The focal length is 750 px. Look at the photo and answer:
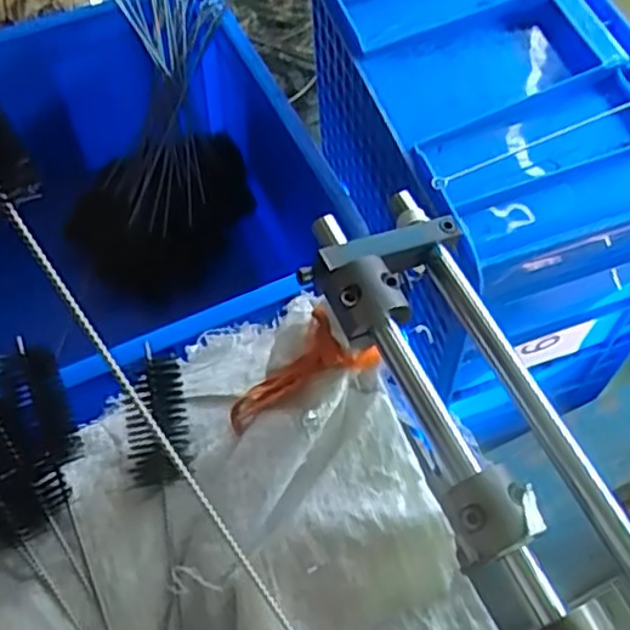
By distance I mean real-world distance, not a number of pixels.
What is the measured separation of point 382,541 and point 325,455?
6.2 cm

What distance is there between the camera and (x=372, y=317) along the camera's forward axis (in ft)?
1.290

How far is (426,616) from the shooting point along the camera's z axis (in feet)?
1.395

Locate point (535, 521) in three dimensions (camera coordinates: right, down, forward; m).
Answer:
(0.099, 0.092, 0.340)

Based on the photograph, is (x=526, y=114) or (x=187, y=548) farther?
(x=526, y=114)

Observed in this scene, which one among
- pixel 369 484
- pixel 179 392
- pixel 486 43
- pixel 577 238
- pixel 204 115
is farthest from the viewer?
pixel 204 115

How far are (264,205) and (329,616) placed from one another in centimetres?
63.0

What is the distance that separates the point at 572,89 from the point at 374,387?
14.56 inches

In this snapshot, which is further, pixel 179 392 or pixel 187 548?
pixel 179 392

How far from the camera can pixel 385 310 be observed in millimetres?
391

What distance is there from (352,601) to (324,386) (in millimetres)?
117

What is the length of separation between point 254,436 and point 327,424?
1.72 inches

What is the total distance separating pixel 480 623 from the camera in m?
0.422

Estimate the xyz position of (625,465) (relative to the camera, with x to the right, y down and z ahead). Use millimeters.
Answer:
(196, 94, 477)

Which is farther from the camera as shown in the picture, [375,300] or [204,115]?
[204,115]

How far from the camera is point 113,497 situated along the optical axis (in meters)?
0.440

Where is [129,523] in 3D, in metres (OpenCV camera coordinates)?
(-0.106, 0.118, 0.434)

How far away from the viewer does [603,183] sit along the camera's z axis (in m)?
0.615

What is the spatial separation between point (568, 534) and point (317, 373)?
17.8 cm

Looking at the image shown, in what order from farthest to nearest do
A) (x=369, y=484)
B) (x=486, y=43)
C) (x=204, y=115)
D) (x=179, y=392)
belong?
(x=204, y=115), (x=486, y=43), (x=179, y=392), (x=369, y=484)

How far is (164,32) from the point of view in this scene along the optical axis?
2.637 feet

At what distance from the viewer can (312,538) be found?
414 millimetres

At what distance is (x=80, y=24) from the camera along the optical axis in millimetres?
791
